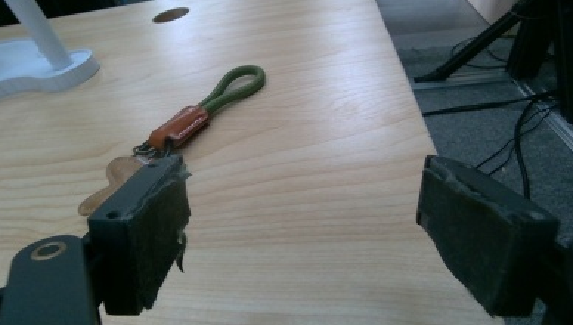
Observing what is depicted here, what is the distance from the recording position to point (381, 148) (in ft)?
0.577

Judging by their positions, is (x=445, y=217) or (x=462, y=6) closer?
(x=445, y=217)

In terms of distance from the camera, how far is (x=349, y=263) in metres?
0.132

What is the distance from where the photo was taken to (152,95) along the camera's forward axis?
0.858 ft

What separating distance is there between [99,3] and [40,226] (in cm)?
152.3

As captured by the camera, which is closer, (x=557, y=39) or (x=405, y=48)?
(x=557, y=39)

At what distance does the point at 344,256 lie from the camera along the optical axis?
13.5cm

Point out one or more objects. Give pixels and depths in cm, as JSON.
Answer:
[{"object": "keychain", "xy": [185, 127], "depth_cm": 20.0}]

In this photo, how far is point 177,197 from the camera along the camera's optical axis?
3.31 inches

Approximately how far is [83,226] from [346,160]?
0.477 feet

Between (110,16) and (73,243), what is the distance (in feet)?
1.635

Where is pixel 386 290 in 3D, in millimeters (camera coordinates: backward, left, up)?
(-123, -37, -48)

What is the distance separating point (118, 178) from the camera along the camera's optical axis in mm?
174

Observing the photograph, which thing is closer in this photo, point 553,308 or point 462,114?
point 553,308

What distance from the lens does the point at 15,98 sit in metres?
0.304

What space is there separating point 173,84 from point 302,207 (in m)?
0.176

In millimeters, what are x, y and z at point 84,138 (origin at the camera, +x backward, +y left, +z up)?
(-232, 149, 18)

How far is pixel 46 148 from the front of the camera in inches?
9.07
